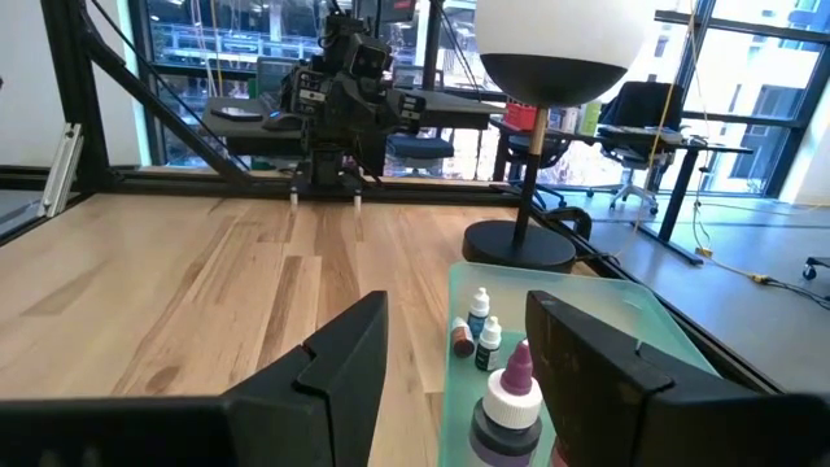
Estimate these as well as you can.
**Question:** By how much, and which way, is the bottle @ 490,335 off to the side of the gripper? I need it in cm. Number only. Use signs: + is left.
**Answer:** -4.6

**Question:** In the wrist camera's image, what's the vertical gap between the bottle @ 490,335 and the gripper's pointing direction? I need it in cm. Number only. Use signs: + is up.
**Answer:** -14.6

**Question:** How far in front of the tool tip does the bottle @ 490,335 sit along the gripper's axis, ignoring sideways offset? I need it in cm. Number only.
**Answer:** 20.4

